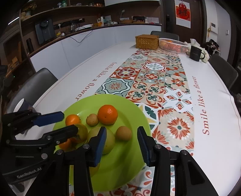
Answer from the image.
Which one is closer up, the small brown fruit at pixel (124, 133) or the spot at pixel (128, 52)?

It's the small brown fruit at pixel (124, 133).

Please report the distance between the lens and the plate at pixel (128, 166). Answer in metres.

Maybe 0.122 m.

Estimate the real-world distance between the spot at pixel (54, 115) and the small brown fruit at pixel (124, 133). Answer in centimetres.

They're about 12.4 cm apart.

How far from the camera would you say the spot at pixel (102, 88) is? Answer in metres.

Its depth is about 0.290 m.

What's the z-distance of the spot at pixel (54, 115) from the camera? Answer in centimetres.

I'd estimate 12.4 cm.

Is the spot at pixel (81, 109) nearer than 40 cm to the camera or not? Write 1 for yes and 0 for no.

1

